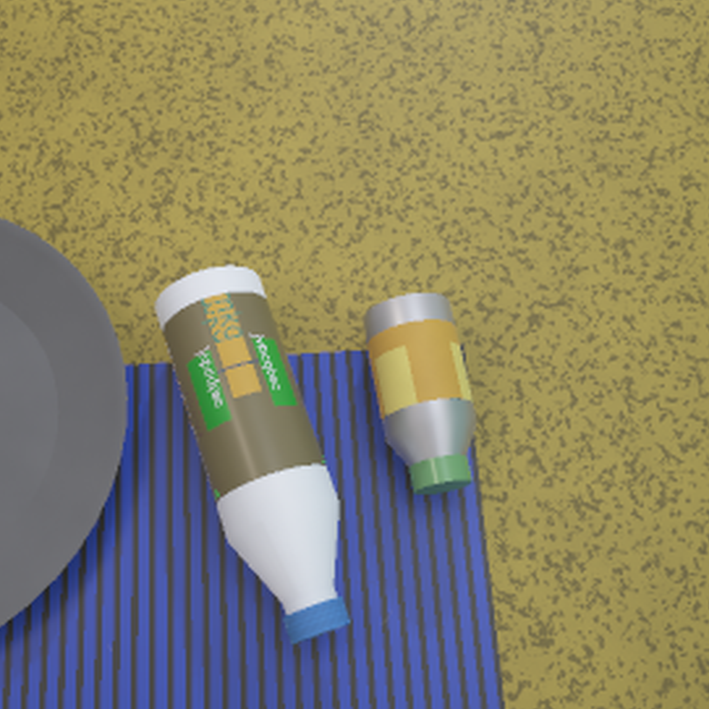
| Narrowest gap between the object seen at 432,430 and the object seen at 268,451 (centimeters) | 3.4 |
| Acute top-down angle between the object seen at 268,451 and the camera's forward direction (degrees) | 20 |
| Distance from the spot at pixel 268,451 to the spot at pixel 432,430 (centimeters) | 8.1 |
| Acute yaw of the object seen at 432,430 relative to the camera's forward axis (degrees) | 10 |
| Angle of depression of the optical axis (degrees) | 70 |
